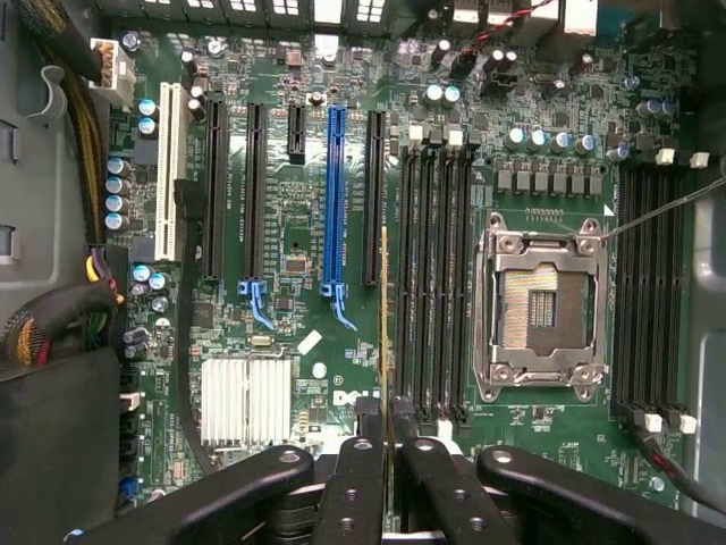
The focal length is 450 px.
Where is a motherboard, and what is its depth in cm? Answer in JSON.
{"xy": [321, 144], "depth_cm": 23.5}
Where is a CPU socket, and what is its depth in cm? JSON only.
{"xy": [540, 298], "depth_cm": 24.5}
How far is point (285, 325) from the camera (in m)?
0.23
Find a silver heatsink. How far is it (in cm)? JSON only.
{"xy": [245, 392], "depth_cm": 22.6}
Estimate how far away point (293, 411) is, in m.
0.23
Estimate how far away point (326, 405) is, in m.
0.24
